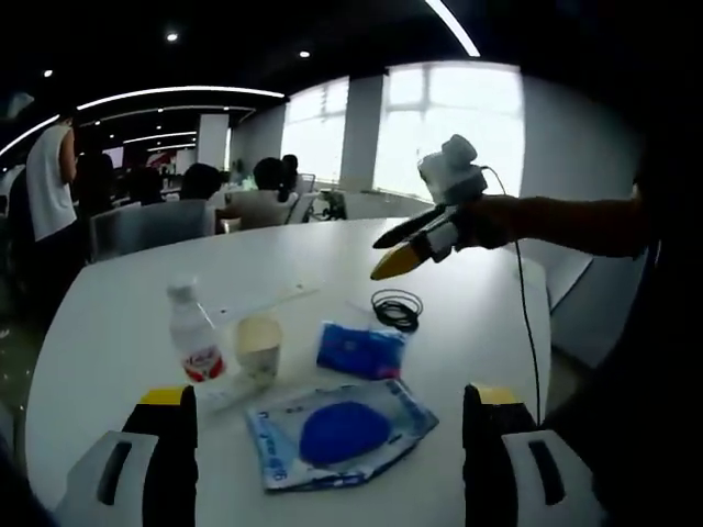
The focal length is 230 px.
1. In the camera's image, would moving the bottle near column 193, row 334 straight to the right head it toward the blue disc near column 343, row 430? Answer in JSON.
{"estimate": "yes"}
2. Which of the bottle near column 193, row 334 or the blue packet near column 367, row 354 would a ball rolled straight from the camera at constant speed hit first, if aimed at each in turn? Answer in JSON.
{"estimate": "the bottle"}
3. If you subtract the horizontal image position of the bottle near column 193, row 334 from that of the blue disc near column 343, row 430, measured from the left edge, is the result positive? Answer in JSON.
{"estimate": "yes"}
